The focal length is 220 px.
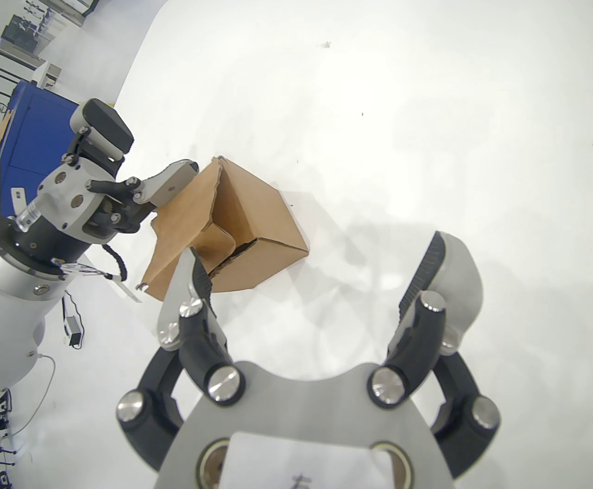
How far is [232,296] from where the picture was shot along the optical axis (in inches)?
9.70

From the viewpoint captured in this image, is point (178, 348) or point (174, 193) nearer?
point (178, 348)

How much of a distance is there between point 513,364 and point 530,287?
0.052 m

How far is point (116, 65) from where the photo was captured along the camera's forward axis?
8.417 feet

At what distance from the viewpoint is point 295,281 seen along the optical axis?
0.215 m

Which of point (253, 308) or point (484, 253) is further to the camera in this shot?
point (253, 308)

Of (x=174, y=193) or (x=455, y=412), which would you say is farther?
(x=174, y=193)

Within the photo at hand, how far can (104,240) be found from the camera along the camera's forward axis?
0.180 m

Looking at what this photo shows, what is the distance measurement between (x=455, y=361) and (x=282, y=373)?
0.563 ft

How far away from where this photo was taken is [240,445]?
0.047m

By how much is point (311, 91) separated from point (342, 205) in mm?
141

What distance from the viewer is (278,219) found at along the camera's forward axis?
19.6 cm

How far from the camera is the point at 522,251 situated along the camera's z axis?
0.147 meters

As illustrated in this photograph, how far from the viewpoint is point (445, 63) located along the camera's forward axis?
187 mm

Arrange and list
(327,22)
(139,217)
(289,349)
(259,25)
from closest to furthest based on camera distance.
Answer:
(139,217) → (289,349) → (327,22) → (259,25)

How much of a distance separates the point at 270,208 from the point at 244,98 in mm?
190

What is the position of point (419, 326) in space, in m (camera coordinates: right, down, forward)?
(0.036, 0.028, 0.069)

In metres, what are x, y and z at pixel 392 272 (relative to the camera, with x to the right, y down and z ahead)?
(0.072, 0.029, 0.180)

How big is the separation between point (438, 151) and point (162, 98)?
0.462 m

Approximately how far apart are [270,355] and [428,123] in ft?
0.833

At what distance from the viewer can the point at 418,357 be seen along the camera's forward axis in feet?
0.210

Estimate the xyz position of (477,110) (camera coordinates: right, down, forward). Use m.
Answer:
(0.138, -0.099, 0.171)

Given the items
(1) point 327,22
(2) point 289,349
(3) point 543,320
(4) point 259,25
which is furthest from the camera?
(4) point 259,25
